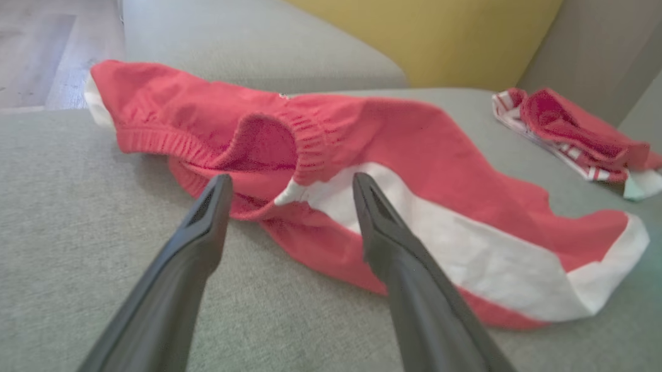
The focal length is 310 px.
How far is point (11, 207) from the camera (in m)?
0.17
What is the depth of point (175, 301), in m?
0.06
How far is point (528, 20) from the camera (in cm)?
65.7
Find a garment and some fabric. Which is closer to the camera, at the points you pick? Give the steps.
Garment: at (534, 263), depth: about 15.1 cm
Fabric: at (610, 158), depth: about 29.7 cm
Depths: 15.1 < 29.7
Closer to the camera: garment
